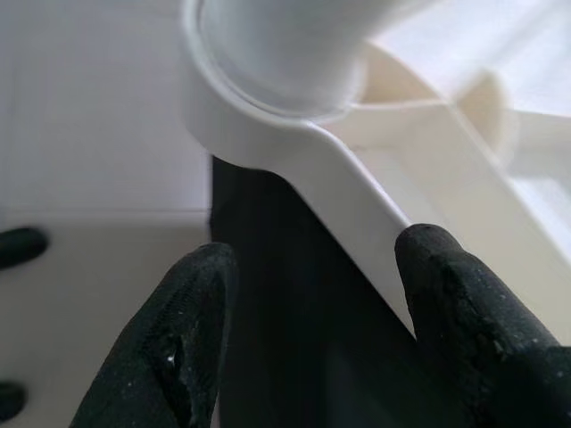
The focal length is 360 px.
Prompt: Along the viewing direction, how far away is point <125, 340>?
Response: 0.063 metres

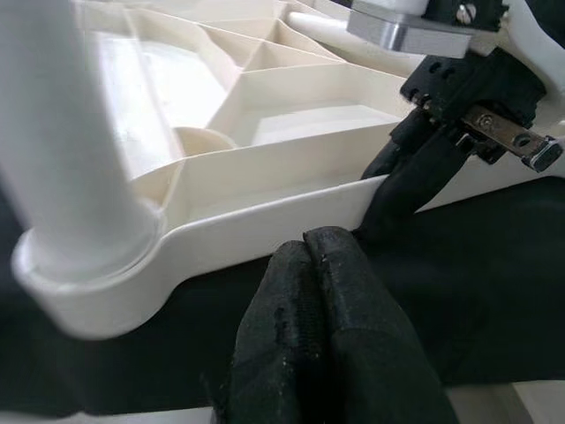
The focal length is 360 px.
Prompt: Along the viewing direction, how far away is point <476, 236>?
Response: 0.255 metres

